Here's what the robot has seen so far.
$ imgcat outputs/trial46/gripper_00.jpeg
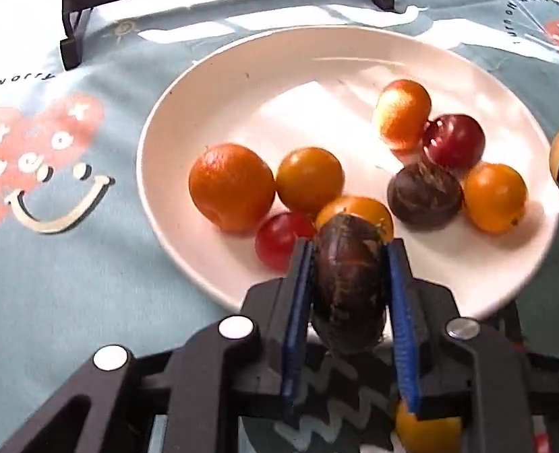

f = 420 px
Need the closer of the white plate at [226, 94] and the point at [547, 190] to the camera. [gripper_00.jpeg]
point at [547, 190]
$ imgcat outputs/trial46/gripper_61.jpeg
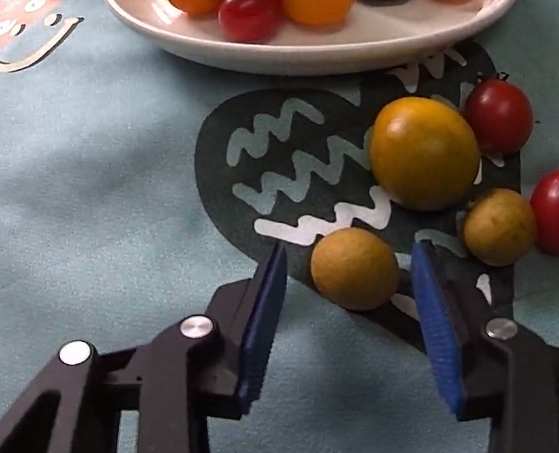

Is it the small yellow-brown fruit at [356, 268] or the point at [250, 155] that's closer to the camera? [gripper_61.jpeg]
small yellow-brown fruit at [356, 268]
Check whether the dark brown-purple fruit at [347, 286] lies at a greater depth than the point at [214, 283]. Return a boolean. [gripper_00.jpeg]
False
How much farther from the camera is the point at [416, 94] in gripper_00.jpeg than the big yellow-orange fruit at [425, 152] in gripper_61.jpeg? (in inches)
4.1
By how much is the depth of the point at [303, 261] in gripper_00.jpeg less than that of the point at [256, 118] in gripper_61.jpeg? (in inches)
2.0
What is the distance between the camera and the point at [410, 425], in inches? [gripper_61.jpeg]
4.5
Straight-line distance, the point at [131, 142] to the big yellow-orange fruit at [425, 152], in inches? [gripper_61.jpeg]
4.7
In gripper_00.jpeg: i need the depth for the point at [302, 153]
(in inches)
8.3
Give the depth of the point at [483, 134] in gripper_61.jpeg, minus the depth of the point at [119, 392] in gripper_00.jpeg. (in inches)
3.0
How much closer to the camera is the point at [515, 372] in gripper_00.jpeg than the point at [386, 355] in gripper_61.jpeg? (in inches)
2.4
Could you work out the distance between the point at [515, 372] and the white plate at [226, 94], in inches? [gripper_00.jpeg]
10.5
